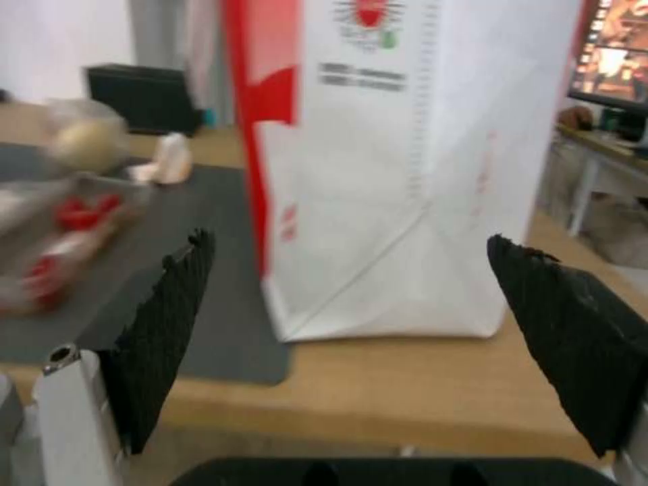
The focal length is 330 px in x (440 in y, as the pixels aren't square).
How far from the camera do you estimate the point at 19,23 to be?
0.790 metres

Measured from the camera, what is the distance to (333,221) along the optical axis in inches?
10.04

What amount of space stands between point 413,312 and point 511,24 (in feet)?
0.573

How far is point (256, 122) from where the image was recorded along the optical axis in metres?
0.259

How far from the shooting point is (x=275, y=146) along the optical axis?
0.823ft

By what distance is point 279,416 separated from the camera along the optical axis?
23.9 centimetres

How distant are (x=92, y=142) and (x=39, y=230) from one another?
15.2cm

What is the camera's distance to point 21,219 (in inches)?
14.29

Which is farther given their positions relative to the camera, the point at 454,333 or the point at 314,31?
the point at 454,333

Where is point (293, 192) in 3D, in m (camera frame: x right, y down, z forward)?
(-0.025, -0.030, 0.251)

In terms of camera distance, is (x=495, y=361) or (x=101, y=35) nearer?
(x=495, y=361)

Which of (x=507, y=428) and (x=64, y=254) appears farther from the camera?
(x=64, y=254)

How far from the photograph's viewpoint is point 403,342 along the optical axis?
0.293 meters

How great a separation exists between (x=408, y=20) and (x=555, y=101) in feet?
0.411

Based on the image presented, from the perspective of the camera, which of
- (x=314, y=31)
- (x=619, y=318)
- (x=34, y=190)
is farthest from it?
(x=34, y=190)

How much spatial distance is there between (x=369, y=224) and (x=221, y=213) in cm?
26.0

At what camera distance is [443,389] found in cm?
26.0

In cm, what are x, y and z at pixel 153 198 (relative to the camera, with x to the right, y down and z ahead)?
(-23.8, -4.8, 45.4)

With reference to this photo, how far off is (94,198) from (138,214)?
6.0 centimetres

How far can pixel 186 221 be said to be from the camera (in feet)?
1.382

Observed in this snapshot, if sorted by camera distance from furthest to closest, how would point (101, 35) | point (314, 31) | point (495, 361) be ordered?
point (101, 35) > point (495, 361) > point (314, 31)

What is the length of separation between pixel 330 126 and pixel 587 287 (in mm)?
180

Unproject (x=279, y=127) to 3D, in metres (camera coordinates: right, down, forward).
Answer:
(-0.035, -0.066, 0.247)
